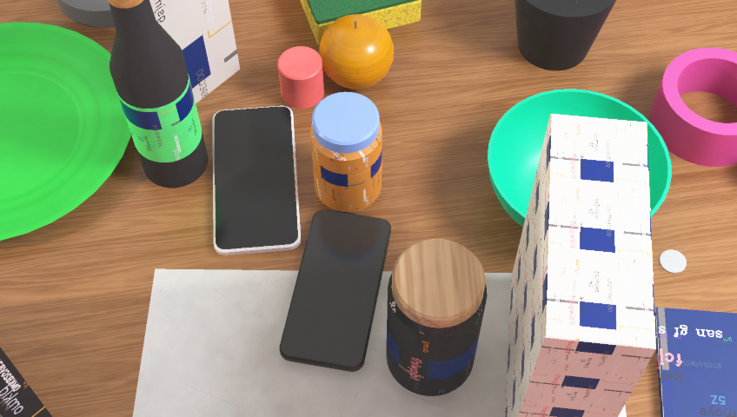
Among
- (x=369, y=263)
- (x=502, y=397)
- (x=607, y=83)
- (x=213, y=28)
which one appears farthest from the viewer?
(x=607, y=83)

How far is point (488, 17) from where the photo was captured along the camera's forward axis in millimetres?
1013

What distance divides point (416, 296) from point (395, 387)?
5.38 inches

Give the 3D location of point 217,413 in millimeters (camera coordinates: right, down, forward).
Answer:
(-119, 162, 784)

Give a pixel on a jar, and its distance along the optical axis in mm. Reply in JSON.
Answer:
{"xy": [347, 151], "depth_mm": 806}

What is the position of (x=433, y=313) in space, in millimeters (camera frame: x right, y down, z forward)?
(44, 72, 680)

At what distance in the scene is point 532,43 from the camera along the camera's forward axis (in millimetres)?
949

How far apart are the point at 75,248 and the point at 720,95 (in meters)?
0.618

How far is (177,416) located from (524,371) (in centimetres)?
28.7

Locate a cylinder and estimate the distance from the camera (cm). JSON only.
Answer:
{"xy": [301, 76], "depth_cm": 91.4}

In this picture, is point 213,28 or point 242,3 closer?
point 213,28

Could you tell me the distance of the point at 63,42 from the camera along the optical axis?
0.977m

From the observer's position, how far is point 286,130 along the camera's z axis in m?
0.925

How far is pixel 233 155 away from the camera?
911mm

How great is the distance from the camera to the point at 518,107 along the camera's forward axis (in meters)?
0.873

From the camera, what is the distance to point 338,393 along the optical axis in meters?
0.793

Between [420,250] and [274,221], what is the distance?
20.4cm

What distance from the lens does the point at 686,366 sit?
0.793 metres

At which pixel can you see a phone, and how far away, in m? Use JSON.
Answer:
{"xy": [336, 291], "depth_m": 0.833}

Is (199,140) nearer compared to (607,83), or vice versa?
(199,140)
